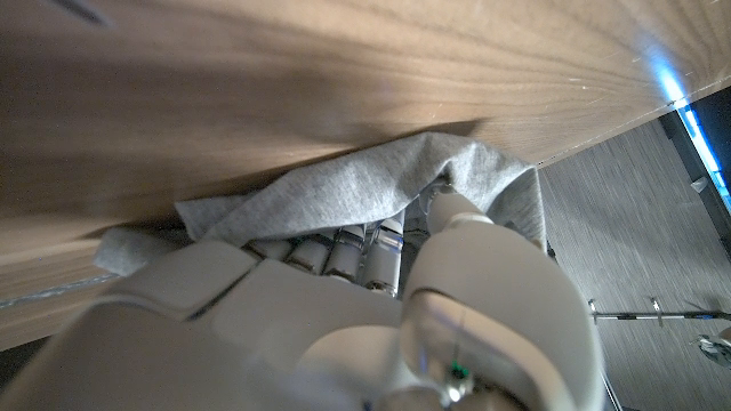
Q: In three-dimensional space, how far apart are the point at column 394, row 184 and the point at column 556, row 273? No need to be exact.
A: 6 centimetres
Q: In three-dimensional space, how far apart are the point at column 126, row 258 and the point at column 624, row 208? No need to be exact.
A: 213 centimetres
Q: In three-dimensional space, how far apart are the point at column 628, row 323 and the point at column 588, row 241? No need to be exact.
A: 46 centimetres
